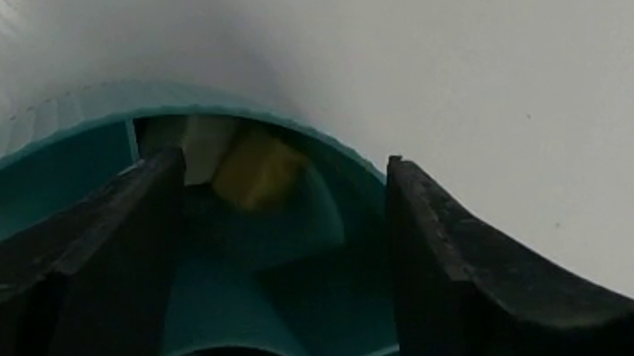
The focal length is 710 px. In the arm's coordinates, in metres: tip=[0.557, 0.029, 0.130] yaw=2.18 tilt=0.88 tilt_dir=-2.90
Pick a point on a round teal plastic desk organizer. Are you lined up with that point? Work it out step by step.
Round teal plastic desk organizer: pixel (242, 290)
Where the gripper would land if lowered vertically: (171, 115)
Gap right in the image ≈ -0.001 m
Gap up in the image ≈ -0.035 m
Image right, in the arm's axes = (cos(yaw), sin(yaw)) = (cos(2.18), sin(2.18)) = (-0.572, 0.820)
Image up, in the arm's axes = (-sin(yaw), cos(yaw)) = (-0.820, -0.572)
Move = gap right × image right + gap up × image up = -0.001 × (-0.572, 0.820) + (-0.035) × (-0.820, -0.572) = (0.029, 0.019) m
Target = tip + move = (0.557, 0.029) + (0.029, 0.019) = (0.586, 0.048) m
Length of the move = √(0.029² + 0.019²) = 0.035 m
Lined up (within 0.02 m)? 0.035 ≥ 0.02, so no
